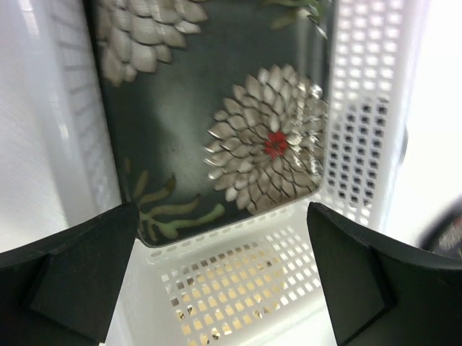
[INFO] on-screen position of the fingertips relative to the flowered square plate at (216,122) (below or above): below
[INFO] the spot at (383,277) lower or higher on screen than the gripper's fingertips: lower
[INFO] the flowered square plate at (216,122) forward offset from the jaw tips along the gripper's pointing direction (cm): 9.3
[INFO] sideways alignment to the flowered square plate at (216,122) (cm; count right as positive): -0.7
